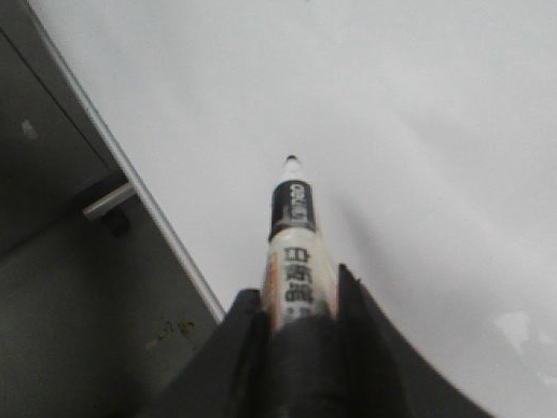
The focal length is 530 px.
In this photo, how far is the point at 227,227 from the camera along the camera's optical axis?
0.414 meters

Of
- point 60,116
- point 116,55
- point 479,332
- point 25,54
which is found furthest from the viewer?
point 60,116

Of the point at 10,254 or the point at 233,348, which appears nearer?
the point at 233,348

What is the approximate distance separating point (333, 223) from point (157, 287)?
938 mm

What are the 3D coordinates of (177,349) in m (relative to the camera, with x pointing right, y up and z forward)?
(-0.210, -0.291, 1.131)

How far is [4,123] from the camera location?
968mm

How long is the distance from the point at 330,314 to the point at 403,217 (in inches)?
7.50

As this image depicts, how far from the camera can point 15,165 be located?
3.509 feet

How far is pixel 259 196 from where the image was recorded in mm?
376

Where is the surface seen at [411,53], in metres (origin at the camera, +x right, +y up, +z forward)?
(0.064, 0.075, 0.252)

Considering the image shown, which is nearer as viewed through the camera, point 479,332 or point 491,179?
point 491,179

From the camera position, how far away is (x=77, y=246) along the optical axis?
4.123 ft

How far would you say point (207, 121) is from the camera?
0.405 meters

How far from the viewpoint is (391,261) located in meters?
0.294

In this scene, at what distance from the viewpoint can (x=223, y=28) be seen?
36.2cm

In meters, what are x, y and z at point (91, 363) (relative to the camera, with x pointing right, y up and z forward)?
(-0.387, -0.318, 1.136)

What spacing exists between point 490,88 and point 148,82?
31.7 cm

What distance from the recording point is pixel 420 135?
0.848 ft

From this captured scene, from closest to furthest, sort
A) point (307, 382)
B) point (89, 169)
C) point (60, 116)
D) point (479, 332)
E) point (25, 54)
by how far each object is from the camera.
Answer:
point (307, 382)
point (479, 332)
point (25, 54)
point (60, 116)
point (89, 169)

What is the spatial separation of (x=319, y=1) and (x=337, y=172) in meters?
0.097

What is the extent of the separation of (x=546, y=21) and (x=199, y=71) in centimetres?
25.6

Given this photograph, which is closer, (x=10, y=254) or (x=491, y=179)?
(x=491, y=179)

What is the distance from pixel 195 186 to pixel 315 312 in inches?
13.78
